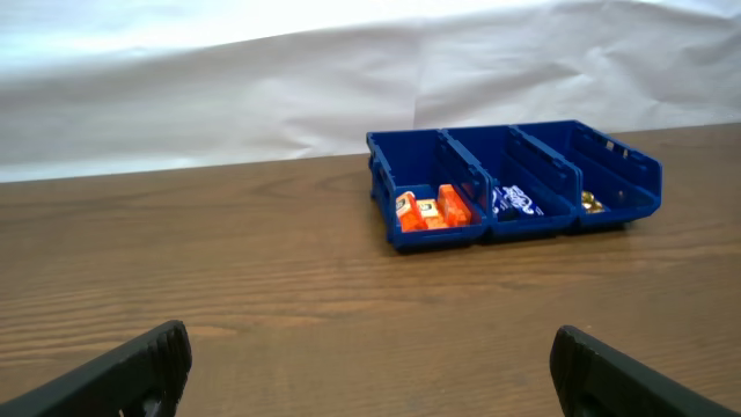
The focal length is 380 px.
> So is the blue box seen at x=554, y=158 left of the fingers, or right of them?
right
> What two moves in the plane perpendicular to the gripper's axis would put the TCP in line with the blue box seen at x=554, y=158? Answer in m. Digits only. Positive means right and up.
(0.189, -0.059)
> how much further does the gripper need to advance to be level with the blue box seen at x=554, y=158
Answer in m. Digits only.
0.336
